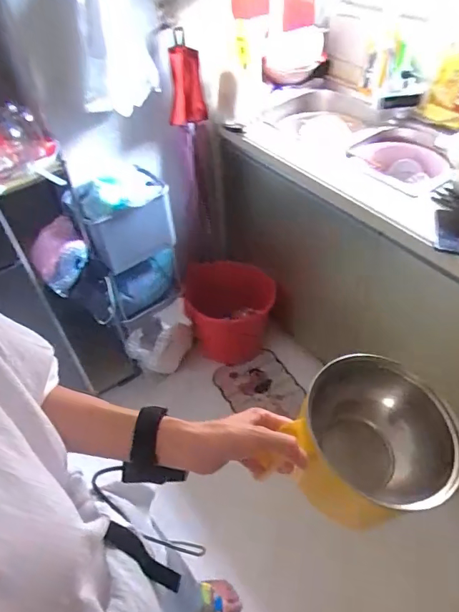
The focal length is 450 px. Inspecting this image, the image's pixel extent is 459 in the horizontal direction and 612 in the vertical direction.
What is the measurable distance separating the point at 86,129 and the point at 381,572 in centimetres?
129.3

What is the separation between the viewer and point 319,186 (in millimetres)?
1216

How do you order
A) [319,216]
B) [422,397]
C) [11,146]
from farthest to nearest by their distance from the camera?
[319,216]
[11,146]
[422,397]

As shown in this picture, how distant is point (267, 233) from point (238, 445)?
46.31 inches

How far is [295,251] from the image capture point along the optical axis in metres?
1.487

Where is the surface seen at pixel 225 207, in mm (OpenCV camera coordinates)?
(-14, -346, 1565)

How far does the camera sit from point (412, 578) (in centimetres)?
98.1

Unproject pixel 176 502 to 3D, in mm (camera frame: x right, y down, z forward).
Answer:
(-147, 551, 1244)

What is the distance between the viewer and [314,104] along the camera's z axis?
4.934ft

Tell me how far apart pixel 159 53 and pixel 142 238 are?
485 millimetres

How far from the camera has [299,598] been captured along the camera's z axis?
107.5cm

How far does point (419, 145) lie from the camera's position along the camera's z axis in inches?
51.09

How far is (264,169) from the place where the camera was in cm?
132.9

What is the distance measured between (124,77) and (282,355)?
101.8cm

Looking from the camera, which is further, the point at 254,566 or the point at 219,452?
the point at 254,566

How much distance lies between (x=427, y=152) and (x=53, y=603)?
4.509 ft

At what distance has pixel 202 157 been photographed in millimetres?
1447

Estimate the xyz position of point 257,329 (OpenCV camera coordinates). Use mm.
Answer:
(104, 88, 1636)

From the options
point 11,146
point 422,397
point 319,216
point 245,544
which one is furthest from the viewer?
point 319,216

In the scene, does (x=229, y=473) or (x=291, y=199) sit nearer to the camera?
(x=229, y=473)

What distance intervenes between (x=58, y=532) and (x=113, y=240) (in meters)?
1.043

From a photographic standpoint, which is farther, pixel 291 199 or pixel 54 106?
pixel 291 199

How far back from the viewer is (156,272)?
4.839ft
